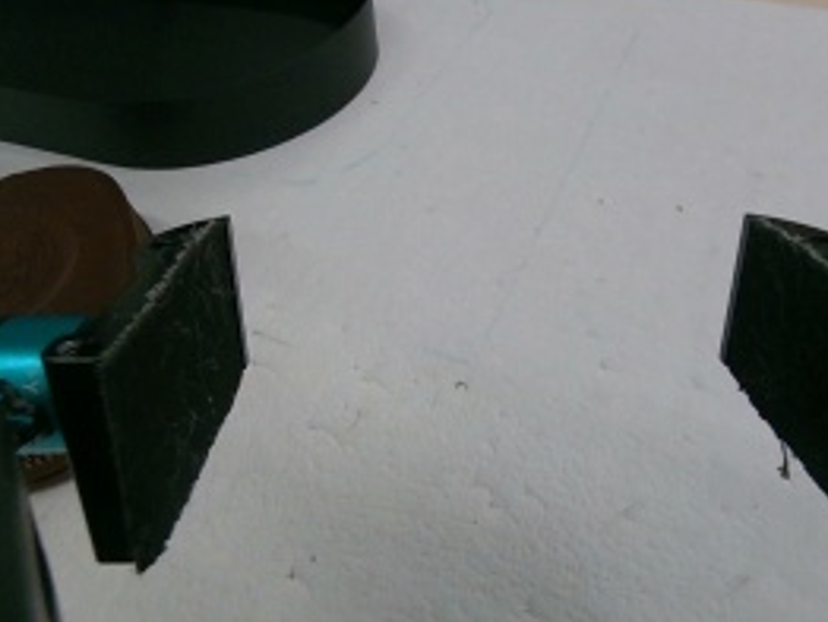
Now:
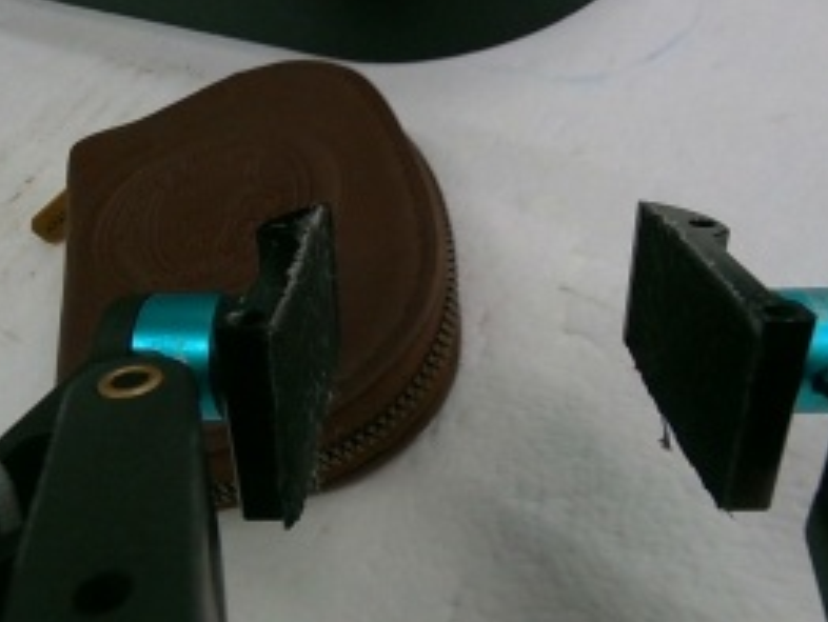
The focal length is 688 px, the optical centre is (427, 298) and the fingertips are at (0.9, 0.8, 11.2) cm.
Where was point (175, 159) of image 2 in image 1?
out of view
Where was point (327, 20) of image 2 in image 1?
[109, 134]
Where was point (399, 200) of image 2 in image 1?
[122, 267]
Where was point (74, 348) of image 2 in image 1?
out of view
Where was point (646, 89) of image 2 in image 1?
[344, 189]
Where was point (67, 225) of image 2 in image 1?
out of view
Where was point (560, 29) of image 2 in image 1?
[290, 145]
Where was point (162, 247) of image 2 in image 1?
out of view
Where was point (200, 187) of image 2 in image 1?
out of view
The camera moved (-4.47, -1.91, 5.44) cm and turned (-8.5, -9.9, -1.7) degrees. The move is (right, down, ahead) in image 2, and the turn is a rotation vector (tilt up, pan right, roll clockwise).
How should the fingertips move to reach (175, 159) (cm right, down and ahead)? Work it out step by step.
Same point in image 1: out of view, so can't triangulate
Depth: about 16.2 cm
Right of the camera = (x - centre x) * depth / focal length = (175 - 427) * 16.2 / 688 = -5.9 cm
Down from the camera = (y - centre y) * depth / focal length = (159 - 298) * 16.2 / 688 = -3.3 cm
Offset = (right, down, depth) - fingertips = (-5.9, -3.3, 16.2) - (0.9, 0.8, 11.2) = (-6.8, -4.1, 5.0) cm
Would the fingertips close on that exact spot? no
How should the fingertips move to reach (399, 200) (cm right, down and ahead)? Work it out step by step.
Same point in image 1: (122, 267)
Lens distortion: small
With the camera's turn undone = (122, 267) rotated by (8.5, 9.9, 1.7) degrees = (254, 161)
Disparity in x = 254 - 399 = -145 px
Pixels from centre = 254 - 427 = -173 px
Depth = (focal length * move right - pixels from centre * move ahead) / disparity = (688 * (-4.47) - (-173) * 5.44) / (-145) = (-3075.36 - (-941.12)) / (-145) = -2134.24 / (-145) = 14.7 cm
Right of the camera = (x - centre x) * depth / focal length = (399 - 427) * 14.7 / 688 = -0.6 cm
Down from the camera = (y - centre y) * depth / focal length = (200 - 298) * 14.7 / 688 = -2.1 cm
Offset = (right, down, depth) - fingertips = (-0.6, -2.1, 14.7) - (0.9, 0.8, 11.2) = (-1.5, -2.9, 3.5) cm
Would the fingertips close on that exact spot? no
